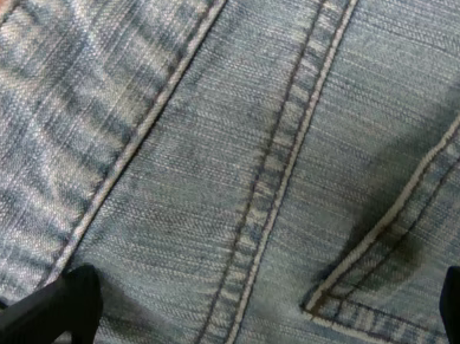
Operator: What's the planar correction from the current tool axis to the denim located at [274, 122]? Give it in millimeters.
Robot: right 1, up 35
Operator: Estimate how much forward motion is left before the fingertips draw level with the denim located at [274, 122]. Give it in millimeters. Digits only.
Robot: 23
